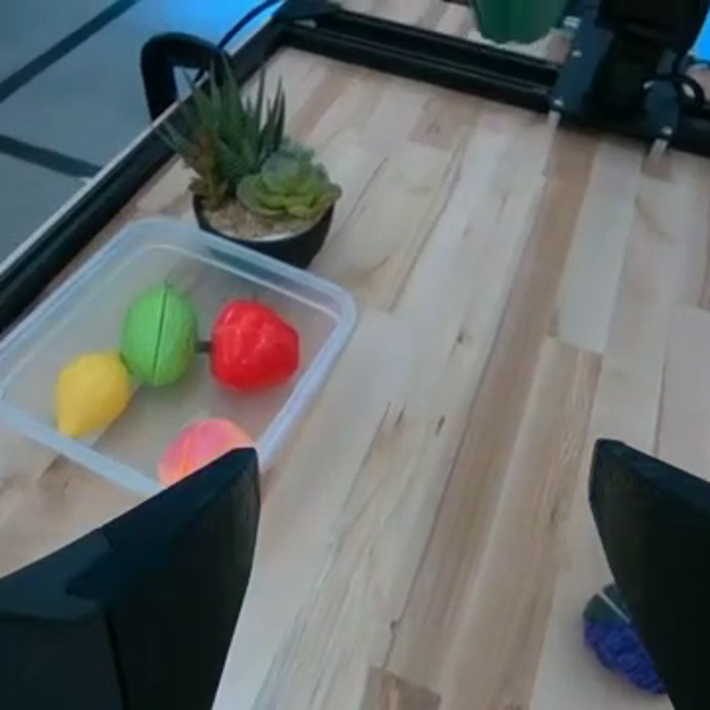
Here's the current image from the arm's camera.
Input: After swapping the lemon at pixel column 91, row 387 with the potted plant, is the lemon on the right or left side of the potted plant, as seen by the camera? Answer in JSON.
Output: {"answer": "right"}
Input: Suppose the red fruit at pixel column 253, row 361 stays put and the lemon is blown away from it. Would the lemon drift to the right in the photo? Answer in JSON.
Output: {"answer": "no"}
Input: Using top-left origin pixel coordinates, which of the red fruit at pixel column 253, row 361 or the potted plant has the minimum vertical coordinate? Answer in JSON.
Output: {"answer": "the potted plant"}
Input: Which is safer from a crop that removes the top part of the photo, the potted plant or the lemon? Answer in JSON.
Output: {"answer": "the lemon"}
